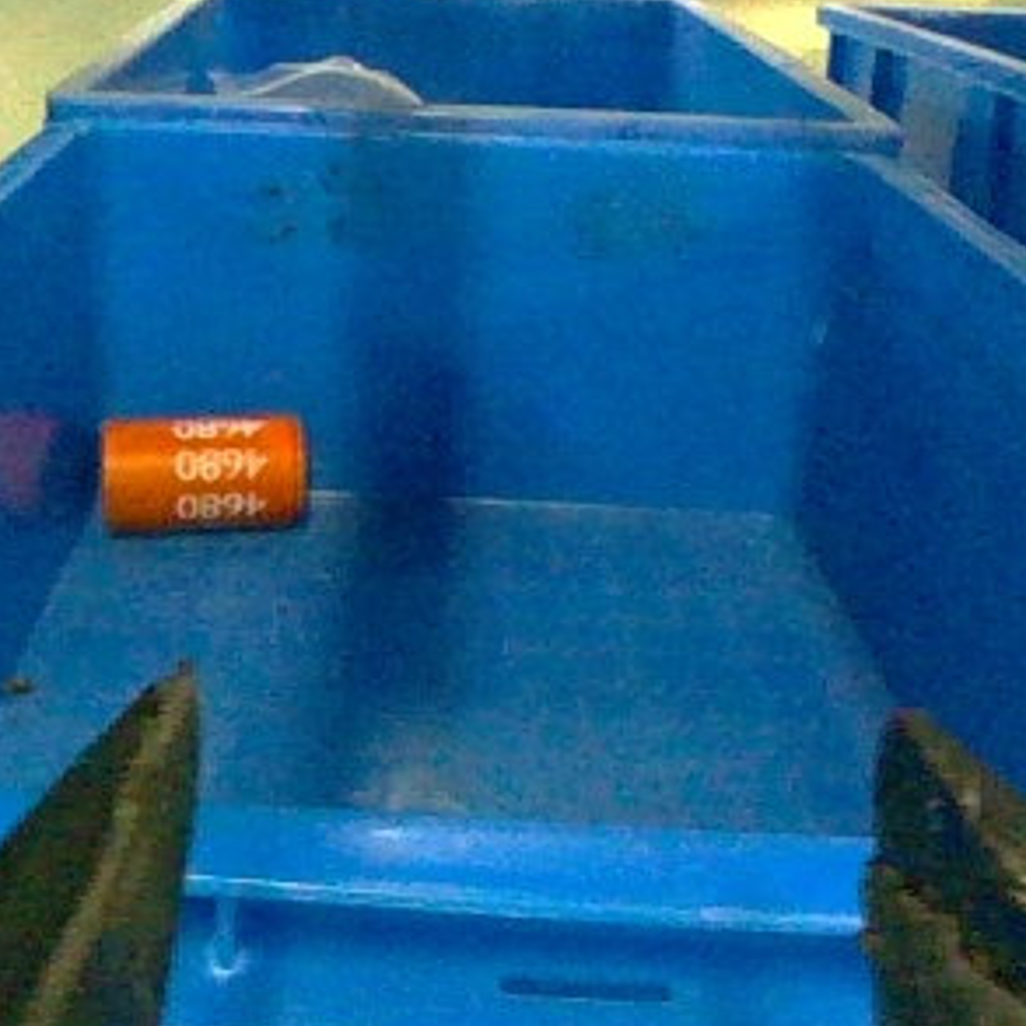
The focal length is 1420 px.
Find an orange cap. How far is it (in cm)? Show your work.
Location: (204, 470)
Edge pixels: (99, 478), (305, 470)
Size in the image = sqrt((305 - 99)^2 + (478 - 470)^2) = 206 px
Real size ≈ 8.0 cm
Distance = focal length * real size / size in the image = 1420 * 8.0 / 206 = 55.1 cm
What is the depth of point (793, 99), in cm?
68.3
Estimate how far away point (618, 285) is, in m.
0.564
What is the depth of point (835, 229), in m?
0.545
